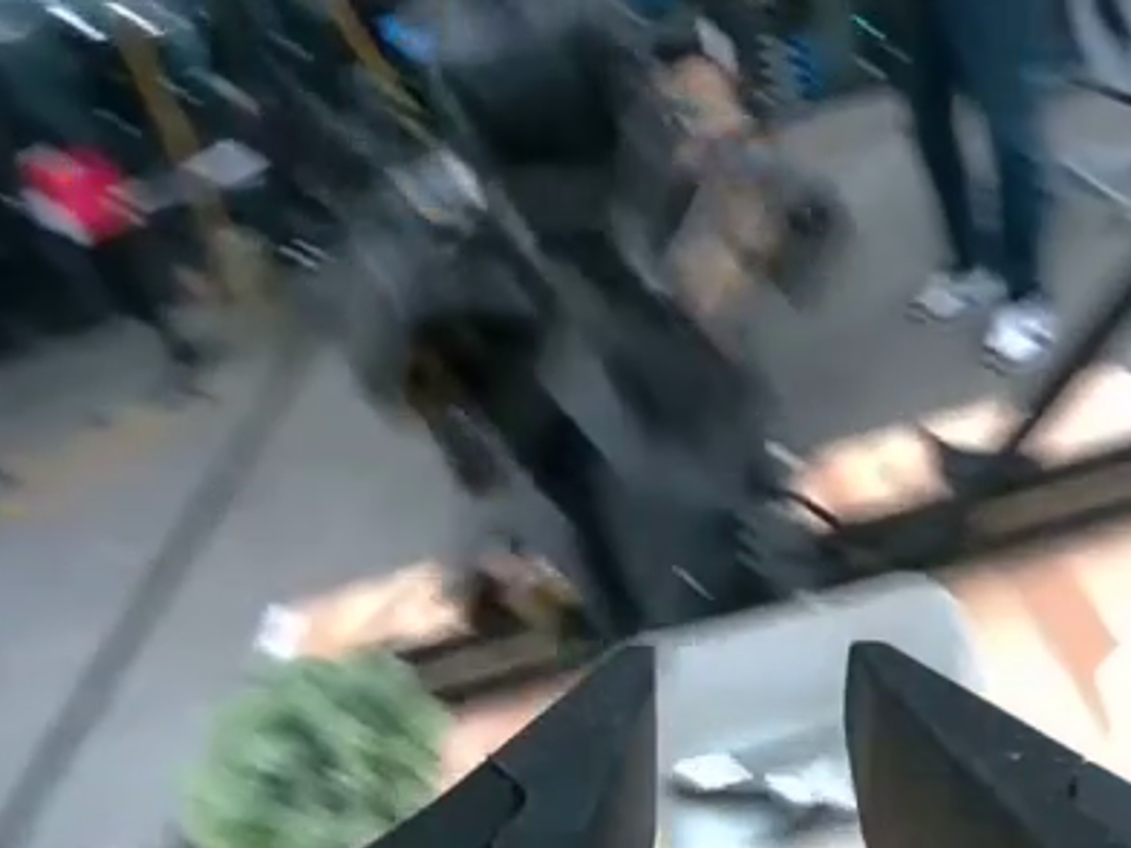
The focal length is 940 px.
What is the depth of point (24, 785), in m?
2.292
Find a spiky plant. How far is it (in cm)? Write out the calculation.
Location: (315, 774)
Opposite edges: (200, 762), (439, 762)
Size in the image = 439 - 200 = 239 px
Real size: about 12.3 cm
Depth = focal length * real size / size in the image = 940 * 12.3 / 239 = 48.4 cm
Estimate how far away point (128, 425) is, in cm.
430.5
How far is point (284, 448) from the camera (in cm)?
352.8
